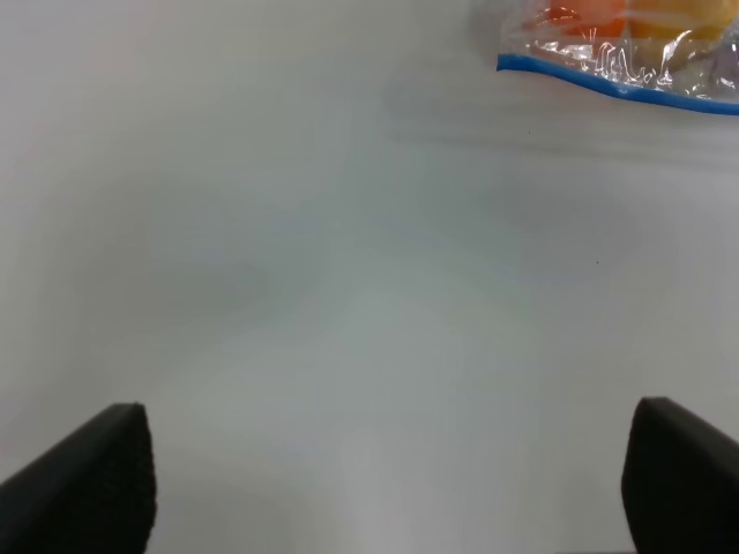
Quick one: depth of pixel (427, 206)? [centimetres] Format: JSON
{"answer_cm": 46.3}
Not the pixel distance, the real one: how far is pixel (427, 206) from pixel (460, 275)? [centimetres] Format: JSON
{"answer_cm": 5.7}
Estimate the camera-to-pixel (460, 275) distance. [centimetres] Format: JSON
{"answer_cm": 43.6}
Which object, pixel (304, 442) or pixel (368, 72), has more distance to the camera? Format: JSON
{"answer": "pixel (368, 72)"}
